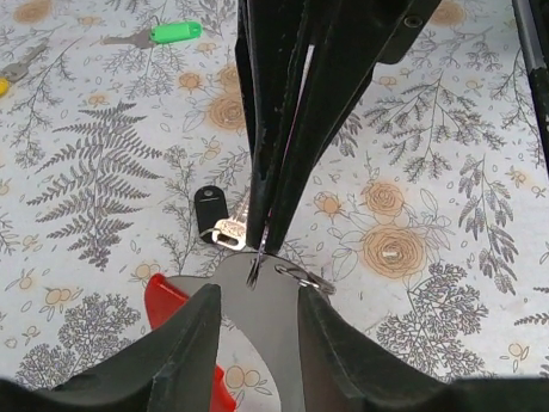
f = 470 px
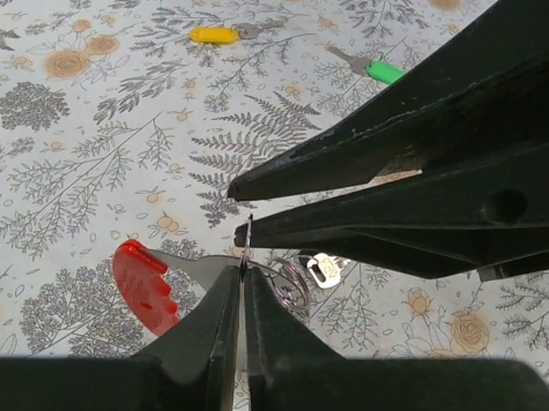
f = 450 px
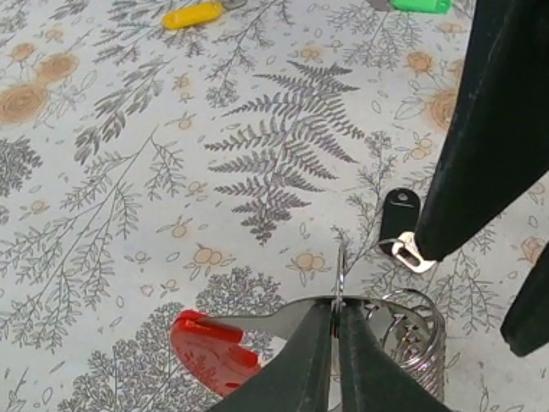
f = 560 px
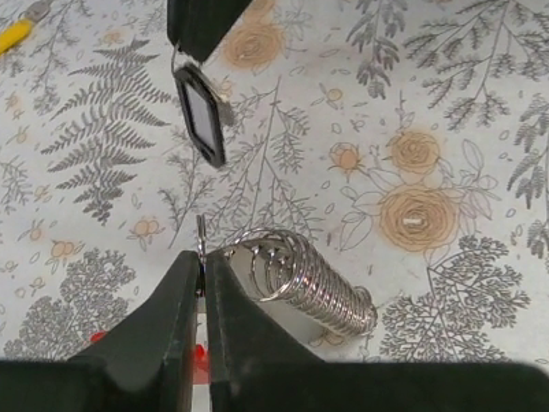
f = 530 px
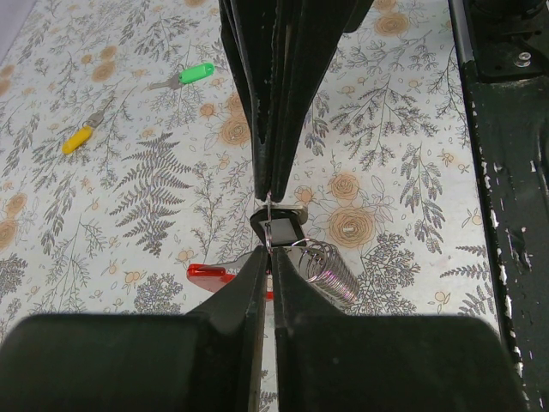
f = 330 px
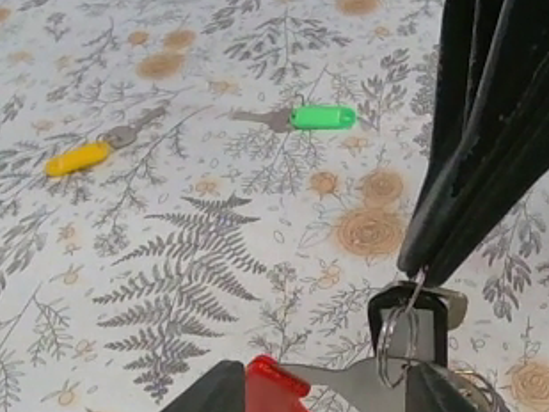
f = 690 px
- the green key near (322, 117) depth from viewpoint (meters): 0.511
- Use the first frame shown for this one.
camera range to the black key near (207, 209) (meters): 0.324
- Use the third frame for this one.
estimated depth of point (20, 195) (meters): 0.378
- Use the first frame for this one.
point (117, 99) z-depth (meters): 0.396
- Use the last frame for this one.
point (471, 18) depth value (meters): 0.177
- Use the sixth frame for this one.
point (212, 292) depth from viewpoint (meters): 0.412
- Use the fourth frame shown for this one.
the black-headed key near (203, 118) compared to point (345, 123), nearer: black-headed key near (203, 118)
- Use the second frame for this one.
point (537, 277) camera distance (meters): 0.345
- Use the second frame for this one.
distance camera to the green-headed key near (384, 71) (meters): 0.450
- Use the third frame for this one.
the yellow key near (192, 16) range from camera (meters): 0.458
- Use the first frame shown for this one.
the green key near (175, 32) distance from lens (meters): 0.436
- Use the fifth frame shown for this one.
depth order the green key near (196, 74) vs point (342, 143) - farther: green key near (196, 74)
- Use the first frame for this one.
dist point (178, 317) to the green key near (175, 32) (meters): 0.381
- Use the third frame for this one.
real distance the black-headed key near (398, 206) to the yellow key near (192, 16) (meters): 0.238
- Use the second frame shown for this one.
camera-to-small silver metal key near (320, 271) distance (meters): 0.322
